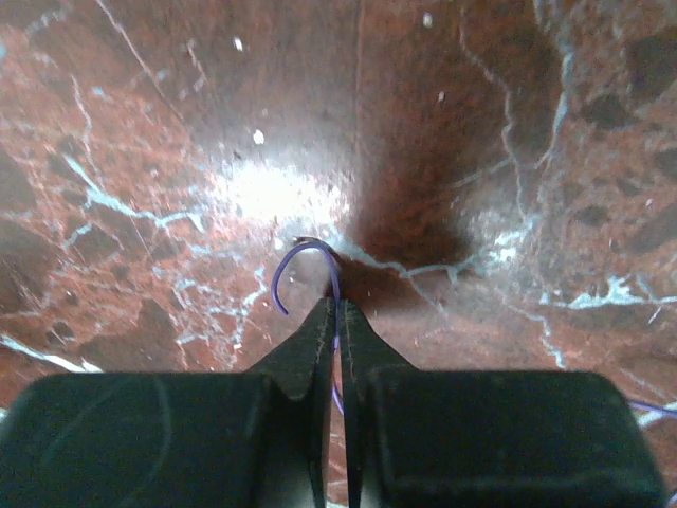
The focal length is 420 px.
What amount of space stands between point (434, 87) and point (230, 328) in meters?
0.12

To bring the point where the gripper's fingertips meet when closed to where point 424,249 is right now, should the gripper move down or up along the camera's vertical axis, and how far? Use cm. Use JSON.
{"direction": "up", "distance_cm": 2.0}

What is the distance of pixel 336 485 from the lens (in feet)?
0.73

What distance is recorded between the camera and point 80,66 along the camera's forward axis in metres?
0.12

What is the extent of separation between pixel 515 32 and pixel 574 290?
78 mm

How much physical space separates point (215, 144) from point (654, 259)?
0.13 metres

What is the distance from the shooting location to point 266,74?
0.11 m

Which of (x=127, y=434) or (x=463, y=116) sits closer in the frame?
(x=127, y=434)

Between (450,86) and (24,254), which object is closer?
(450,86)

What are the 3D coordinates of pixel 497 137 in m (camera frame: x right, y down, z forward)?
(0.041, -0.032, 0.109)

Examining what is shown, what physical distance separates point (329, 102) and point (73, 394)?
0.321ft

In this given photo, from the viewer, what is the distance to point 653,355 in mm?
135

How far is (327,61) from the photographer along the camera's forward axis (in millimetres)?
107

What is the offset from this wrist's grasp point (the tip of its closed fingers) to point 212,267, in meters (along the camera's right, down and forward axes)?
(-0.043, -0.014, 0.006)

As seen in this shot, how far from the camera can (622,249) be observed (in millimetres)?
118

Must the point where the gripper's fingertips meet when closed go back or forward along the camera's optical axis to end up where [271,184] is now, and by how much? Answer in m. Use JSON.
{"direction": "back", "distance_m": 0.018}

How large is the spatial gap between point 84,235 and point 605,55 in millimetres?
177

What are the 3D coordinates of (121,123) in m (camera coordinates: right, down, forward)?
(-0.069, -0.042, 0.130)

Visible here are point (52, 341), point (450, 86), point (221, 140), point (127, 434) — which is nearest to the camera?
point (127, 434)

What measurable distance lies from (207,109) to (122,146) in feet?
0.12

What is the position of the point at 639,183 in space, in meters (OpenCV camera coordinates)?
(0.078, -0.019, 0.108)

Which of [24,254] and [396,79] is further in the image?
[24,254]

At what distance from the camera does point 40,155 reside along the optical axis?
0.470 feet

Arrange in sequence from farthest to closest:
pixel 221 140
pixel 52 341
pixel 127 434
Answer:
pixel 52 341 → pixel 221 140 → pixel 127 434

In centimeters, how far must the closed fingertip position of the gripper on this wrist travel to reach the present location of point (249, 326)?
3.8

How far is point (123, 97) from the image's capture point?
0.12 meters

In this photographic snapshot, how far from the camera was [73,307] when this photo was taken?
18.6 cm
